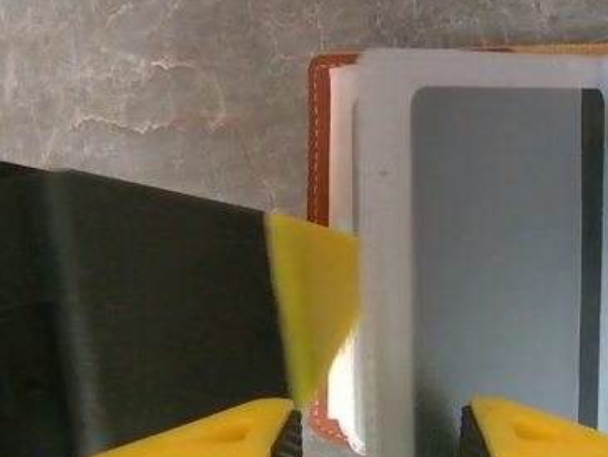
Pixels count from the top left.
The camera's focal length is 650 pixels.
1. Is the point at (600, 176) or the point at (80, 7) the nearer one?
the point at (600, 176)
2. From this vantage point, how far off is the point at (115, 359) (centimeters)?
about 10.2 cm
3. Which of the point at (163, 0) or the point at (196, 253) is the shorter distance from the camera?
the point at (196, 253)
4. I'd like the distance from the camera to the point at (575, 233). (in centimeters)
about 11.0 cm
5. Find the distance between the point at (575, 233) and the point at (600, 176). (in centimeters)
about 1.2 cm
